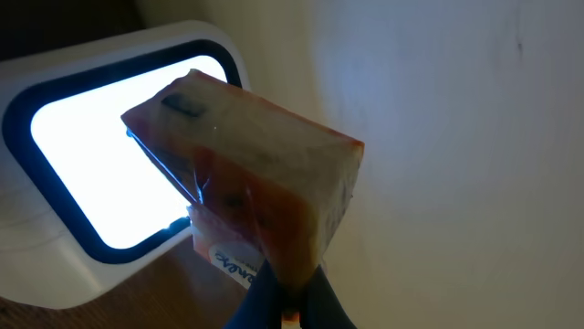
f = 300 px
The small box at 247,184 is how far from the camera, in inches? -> about 2.9 inches
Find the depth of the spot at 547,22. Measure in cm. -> about 12.2 centimetres
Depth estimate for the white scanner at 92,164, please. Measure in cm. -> about 10.6 centimetres
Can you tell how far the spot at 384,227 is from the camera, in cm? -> about 22.0 centimetres
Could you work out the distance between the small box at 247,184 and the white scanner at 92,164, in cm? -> about 6.9 centimetres
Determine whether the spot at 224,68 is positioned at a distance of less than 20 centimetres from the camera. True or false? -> true
